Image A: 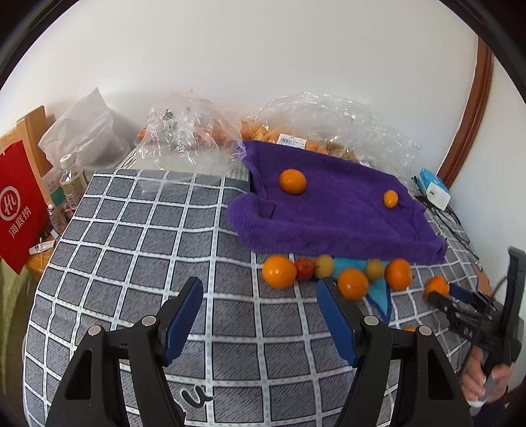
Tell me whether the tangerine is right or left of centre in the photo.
Right
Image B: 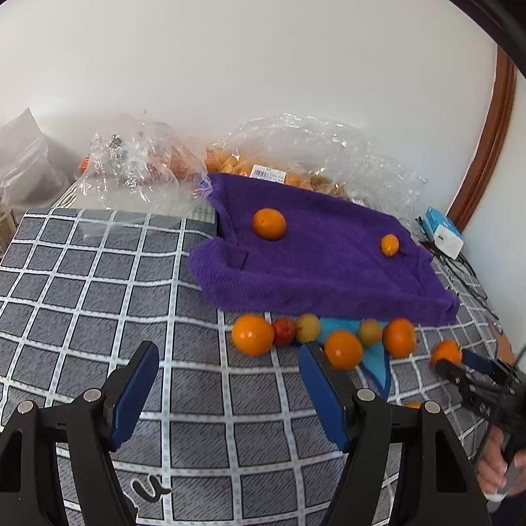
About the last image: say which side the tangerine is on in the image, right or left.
Right
